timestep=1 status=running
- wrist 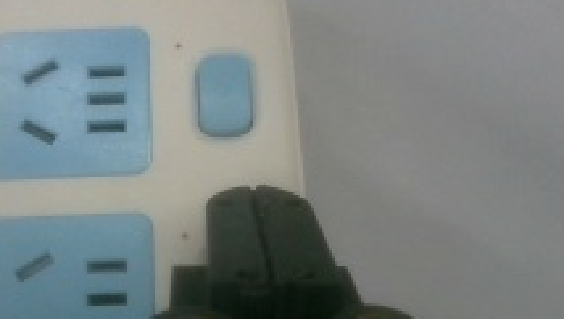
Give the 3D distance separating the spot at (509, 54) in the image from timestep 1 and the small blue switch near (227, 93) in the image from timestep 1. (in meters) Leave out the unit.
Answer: 0.089
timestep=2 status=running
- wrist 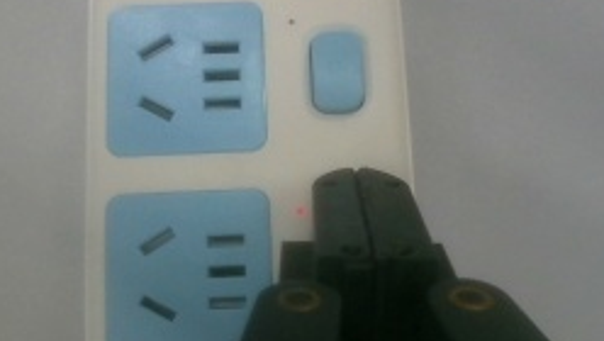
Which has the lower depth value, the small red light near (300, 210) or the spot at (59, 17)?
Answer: small red light near (300, 210)
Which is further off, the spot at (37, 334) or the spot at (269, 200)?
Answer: spot at (37, 334)
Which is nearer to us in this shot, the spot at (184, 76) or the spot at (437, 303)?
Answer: spot at (437, 303)
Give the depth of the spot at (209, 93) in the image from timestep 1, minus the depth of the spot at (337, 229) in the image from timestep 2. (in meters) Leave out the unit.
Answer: 0.041
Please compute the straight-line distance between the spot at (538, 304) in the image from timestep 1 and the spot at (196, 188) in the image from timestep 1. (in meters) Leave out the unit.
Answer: 0.092
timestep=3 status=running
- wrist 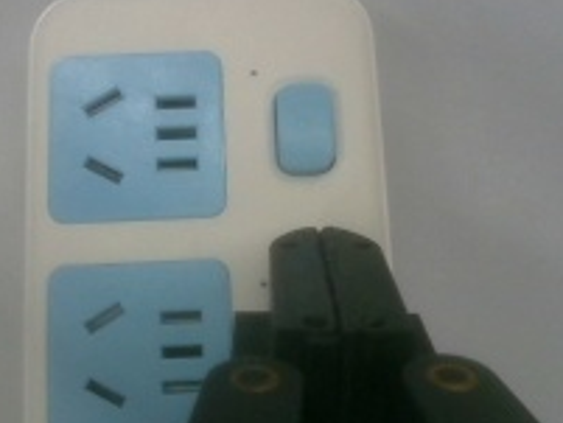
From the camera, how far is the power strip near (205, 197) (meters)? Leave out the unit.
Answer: 0.117
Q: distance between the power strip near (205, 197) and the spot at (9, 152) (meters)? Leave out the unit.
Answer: 0.061
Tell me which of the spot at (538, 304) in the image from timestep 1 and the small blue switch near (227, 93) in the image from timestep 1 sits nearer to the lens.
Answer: small blue switch near (227, 93) in the image from timestep 1
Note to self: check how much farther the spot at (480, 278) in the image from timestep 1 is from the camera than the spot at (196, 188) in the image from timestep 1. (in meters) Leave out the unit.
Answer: 0.034
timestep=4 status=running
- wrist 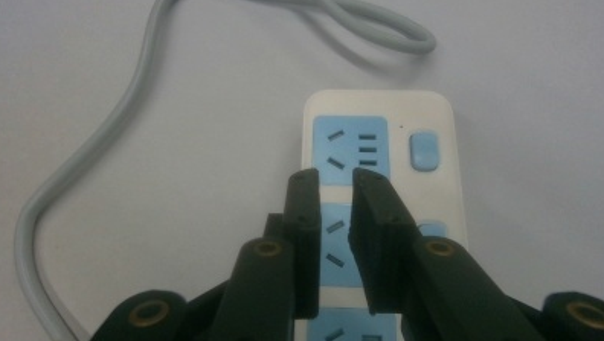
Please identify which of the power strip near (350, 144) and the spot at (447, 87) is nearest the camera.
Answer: power strip near (350, 144)
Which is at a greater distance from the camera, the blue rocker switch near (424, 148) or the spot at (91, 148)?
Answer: spot at (91, 148)
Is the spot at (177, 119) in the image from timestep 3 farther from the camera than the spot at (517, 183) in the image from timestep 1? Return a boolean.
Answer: false
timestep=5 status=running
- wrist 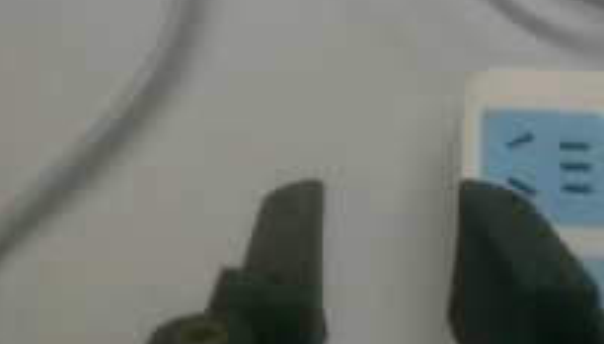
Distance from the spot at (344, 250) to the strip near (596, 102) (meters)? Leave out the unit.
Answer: 0.083
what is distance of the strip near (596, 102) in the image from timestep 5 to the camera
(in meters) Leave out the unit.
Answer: 0.175
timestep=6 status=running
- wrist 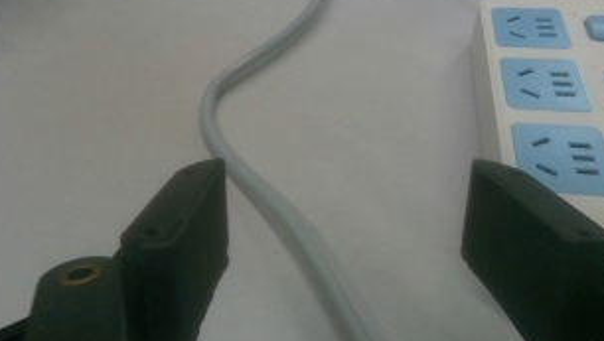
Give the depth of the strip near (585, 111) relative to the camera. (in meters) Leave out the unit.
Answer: 0.175
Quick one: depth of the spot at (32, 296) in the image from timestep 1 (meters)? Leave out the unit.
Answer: 0.104
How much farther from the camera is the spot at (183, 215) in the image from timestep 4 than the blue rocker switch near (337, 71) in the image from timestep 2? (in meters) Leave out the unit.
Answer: 0.058
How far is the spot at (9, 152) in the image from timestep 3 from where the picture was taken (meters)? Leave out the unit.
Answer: 0.147
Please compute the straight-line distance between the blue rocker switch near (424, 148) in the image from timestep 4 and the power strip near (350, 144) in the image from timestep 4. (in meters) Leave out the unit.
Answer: 0.033
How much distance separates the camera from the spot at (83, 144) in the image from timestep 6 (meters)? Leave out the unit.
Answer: 0.233
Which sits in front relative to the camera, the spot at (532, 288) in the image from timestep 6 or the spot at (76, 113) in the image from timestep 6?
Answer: spot at (532, 288) in the image from timestep 6
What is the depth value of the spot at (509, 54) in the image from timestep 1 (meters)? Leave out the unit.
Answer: 0.170
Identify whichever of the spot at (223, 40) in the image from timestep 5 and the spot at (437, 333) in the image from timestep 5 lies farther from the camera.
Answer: spot at (223, 40) in the image from timestep 5
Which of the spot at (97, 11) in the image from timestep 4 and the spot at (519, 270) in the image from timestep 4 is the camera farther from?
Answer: spot at (97, 11) in the image from timestep 4
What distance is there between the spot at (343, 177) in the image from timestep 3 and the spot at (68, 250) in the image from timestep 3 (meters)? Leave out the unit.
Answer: 0.054
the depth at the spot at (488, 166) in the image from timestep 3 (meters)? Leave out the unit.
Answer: 0.152
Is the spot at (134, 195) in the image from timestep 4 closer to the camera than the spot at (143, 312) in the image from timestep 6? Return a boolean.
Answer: false
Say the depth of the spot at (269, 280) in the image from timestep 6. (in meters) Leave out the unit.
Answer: 0.178
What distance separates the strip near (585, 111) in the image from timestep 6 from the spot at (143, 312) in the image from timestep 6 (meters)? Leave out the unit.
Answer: 0.184
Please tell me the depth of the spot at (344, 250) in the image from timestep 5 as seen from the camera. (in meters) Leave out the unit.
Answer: 0.194
